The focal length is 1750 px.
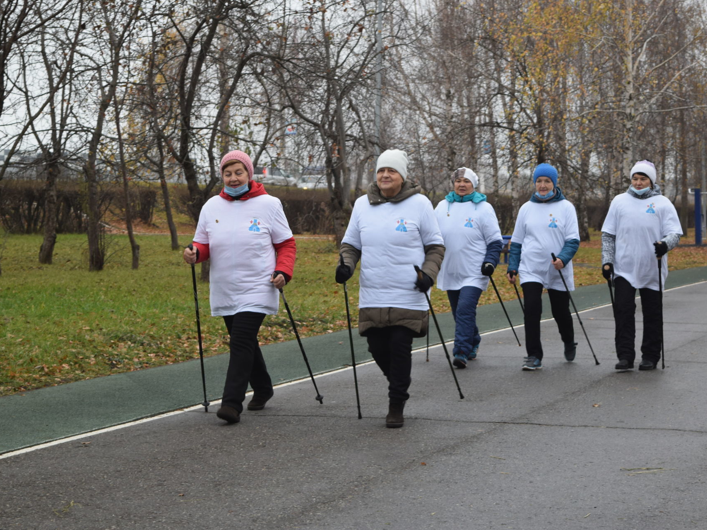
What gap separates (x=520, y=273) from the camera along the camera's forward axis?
16.9 m

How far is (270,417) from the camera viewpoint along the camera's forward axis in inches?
506

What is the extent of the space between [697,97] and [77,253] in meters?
29.2

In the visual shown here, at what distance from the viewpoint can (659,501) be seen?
8.65 metres

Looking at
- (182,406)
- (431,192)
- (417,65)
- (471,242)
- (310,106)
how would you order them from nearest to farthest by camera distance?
(182,406)
(471,242)
(310,106)
(417,65)
(431,192)

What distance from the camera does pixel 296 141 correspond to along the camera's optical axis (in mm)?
47817

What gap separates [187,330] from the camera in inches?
866

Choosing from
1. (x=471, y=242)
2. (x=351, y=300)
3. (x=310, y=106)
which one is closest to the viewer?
(x=471, y=242)

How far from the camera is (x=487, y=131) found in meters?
57.9

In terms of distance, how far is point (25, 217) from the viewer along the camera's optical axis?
208 feet

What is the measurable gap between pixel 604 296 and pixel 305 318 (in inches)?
342

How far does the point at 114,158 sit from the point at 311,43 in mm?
6240

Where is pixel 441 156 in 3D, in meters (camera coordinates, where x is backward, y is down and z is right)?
(-59.12, -3.68, 2.99)

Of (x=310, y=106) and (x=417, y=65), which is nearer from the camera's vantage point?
(x=310, y=106)

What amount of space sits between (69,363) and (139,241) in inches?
1825

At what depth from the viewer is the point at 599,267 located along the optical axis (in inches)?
1831

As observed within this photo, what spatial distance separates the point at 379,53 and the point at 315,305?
43.9 feet

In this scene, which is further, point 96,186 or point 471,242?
point 96,186

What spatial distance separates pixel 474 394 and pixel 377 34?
27.6 metres

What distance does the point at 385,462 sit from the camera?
1028cm

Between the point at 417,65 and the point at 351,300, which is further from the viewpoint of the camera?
the point at 417,65

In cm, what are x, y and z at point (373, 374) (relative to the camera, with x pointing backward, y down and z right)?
(-1659, 104, 19)

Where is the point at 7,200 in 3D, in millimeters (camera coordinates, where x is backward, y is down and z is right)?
(-61637, -2274, -12179)
